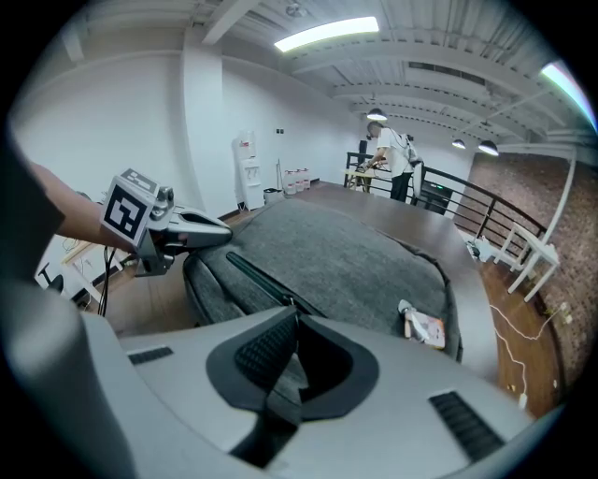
farther from lens, the spot at [202, 163] or the spot at [263, 185] - the spot at [263, 185]
the spot at [213, 147] camera depth - 1.60 m
further back: the spot at [219, 181] or the spot at [400, 175] - the spot at [219, 181]
the spot at [192, 170] depth value - 1.50 m
real distance the spot at [400, 175] to the spot at [213, 147] - 2.53 m
the spot at [263, 185] to the spot at [219, 181] dist - 0.94 m
the spot at [335, 261] camera distance - 0.16 m
